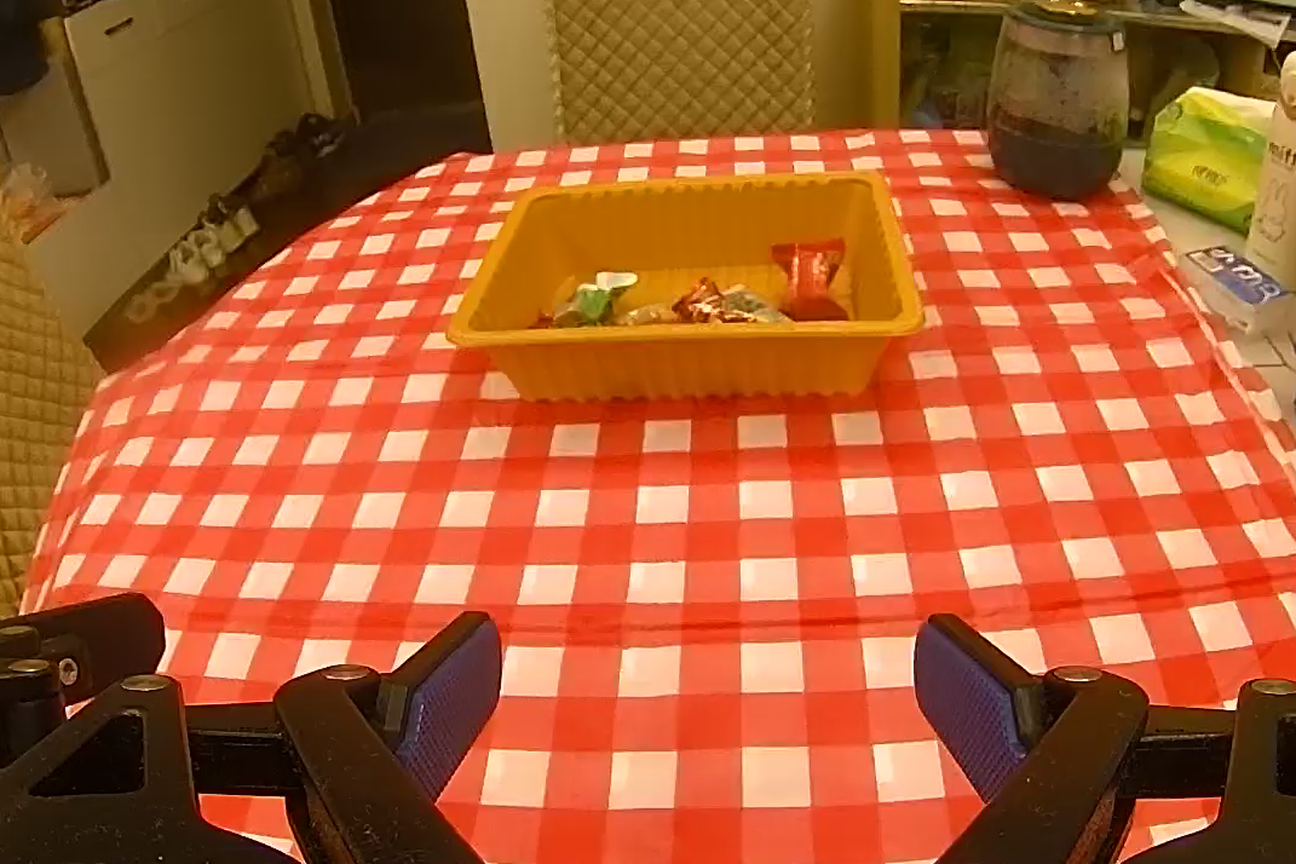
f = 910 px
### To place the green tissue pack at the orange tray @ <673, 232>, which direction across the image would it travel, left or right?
Left.

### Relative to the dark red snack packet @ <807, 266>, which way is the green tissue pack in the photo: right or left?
Right.

